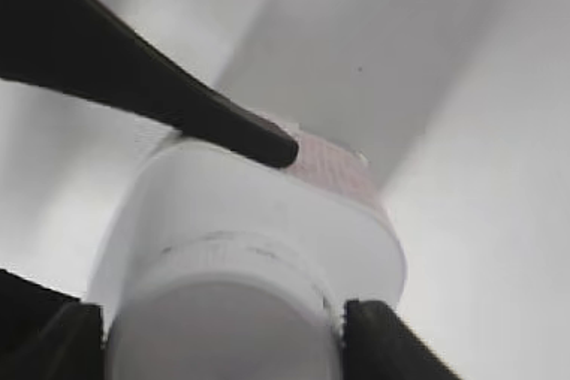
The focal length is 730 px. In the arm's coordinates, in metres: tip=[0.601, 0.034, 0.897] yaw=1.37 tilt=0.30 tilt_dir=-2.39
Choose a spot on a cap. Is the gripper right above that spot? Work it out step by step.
Cap: pixel (220, 379)
Spot straight below the gripper: (226, 357)
Error right in the image ~ -0.001 m
Error up in the image ~ -0.002 m
Image right, in the arm's axes = (cos(yaw), sin(yaw)) = (cos(1.37), sin(1.37)) = (0.199, 0.980)
Image up, in the arm's axes = (-sin(yaw), cos(yaw)) = (-0.980, 0.199)
Move = error right * image right + error up * image up = -0.001 * (0.199, 0.980) + (-0.002) * (-0.980, 0.199) = (0.002, -0.001) m
Target = tip + move = (0.601, 0.034) + (0.002, -0.001) = (0.603, 0.033) m
Distance to move = sqrt(0.002**2 + (-0.001)**2) = 0.002 m
Lined up (within 0.02 m)? 0.002 < 0.02, so yes
